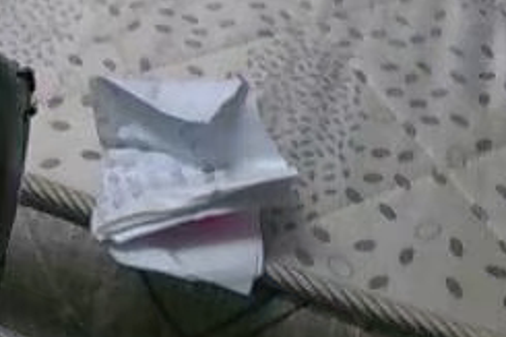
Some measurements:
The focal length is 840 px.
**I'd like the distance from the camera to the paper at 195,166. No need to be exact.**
33 centimetres, roughly.

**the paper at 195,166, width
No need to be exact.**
Close to 7 centimetres.

